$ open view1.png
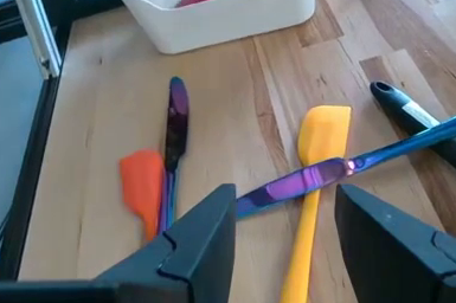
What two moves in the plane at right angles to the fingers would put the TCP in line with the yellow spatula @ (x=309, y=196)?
right 2.9 cm, down 8.7 cm

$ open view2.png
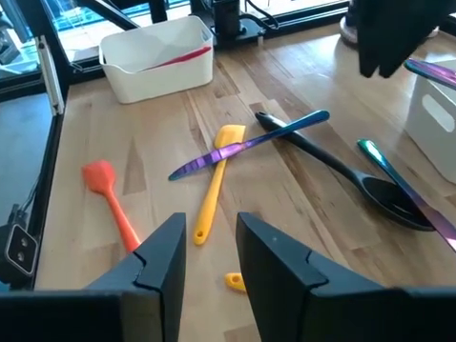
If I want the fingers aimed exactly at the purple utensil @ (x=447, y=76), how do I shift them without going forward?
right 28.3 cm, up 3.4 cm

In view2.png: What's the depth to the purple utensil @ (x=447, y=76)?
34.1 cm

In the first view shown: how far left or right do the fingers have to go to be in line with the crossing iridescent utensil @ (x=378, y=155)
right 7.8 cm

